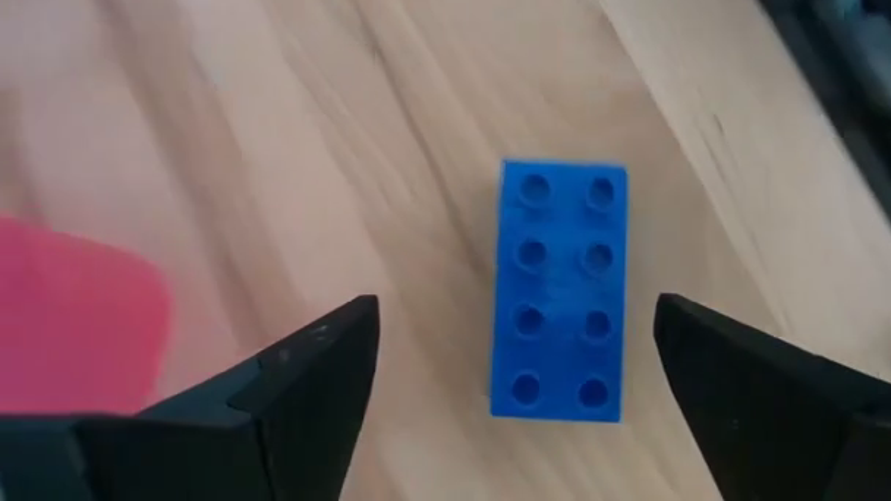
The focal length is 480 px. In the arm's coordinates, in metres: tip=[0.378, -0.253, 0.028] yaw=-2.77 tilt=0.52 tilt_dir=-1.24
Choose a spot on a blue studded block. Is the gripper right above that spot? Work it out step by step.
Blue studded block: at (557, 284)
Where the gripper would land: (514, 324)
Gap right in the picture ≈ 0.011 m
Gap up in the picture ≈ 0.009 m
Picture right, in the arm's axes = (cos(yaw), sin(yaw)) = (cos(-2.77), sin(-2.77)) = (-0.932, -0.363)
Picture up, in the arm's axes = (-sin(yaw), cos(yaw)) = (0.363, -0.932)
Move = gap right × picture right + gap up × picture up = 0.011 × (-0.932, -0.363) + 0.009 × (0.363, -0.932) = (-0.007, -0.012) m
Goal = tip + move = (0.378, -0.253) + (-0.007, -0.012) = (0.371, -0.265) m
Length of the move = √((-0.007)² + (-0.012)²) = 0.014 m
Lined up (within 0.02 m)? 0.014 < 0.02, so yes
